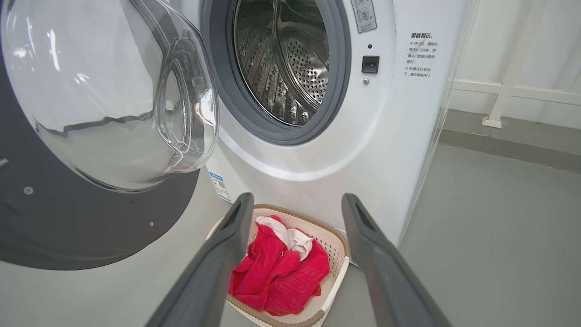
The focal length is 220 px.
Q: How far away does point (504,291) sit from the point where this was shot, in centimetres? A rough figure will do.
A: about 47cm
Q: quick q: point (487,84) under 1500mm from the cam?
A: yes
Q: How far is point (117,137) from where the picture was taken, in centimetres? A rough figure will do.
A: about 26cm
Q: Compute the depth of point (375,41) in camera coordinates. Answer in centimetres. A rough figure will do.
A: about 29cm
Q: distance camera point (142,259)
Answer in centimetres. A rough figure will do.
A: about 65cm
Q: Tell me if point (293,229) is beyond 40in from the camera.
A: no
